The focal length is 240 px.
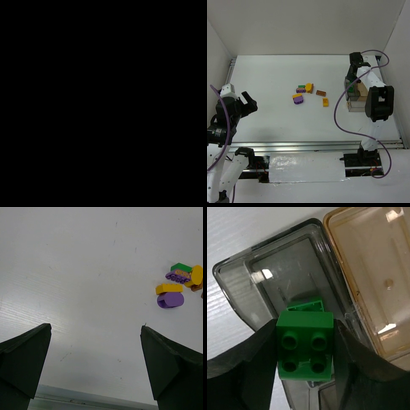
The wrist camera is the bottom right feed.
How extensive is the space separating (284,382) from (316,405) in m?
0.06

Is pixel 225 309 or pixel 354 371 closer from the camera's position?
pixel 354 371

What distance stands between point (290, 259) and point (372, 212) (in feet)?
0.28

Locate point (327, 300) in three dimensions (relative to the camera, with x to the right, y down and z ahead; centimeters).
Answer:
(1.9, -0.8, 23.4)

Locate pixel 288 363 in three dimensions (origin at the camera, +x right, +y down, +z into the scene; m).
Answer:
(-0.011, 0.031, 0.140)

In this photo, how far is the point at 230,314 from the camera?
23.7 cm

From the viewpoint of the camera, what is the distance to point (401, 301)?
0.771ft

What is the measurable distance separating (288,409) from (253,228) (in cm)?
19.2

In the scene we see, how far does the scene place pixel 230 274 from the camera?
0.17 meters

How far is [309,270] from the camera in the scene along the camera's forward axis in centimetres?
22.5

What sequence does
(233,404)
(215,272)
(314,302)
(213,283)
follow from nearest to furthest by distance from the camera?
1. (233,404)
2. (215,272)
3. (314,302)
4. (213,283)

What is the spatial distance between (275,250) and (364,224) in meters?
0.09

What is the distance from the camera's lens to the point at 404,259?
0.731 feet

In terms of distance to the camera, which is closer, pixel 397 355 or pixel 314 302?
pixel 314 302

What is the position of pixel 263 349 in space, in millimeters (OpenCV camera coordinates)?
(-19, 17, 104)

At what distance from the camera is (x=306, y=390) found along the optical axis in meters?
0.25

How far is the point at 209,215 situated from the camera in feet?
0.69

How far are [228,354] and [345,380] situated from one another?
44 millimetres

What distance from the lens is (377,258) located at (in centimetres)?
22.2

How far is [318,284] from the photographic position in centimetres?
22.9

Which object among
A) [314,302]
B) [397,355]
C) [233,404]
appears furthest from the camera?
[397,355]

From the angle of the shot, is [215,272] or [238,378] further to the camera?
[215,272]

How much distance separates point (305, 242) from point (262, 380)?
0.15 metres
